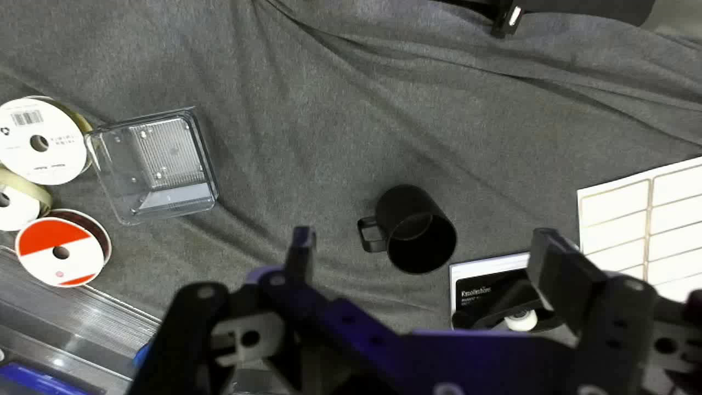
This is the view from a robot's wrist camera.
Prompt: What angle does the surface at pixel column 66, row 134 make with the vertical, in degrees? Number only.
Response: 88

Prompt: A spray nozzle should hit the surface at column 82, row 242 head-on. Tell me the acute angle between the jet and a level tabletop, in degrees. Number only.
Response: 87

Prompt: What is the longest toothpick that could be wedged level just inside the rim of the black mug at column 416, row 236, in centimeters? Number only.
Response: 7.6

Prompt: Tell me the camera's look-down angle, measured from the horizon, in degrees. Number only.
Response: 65

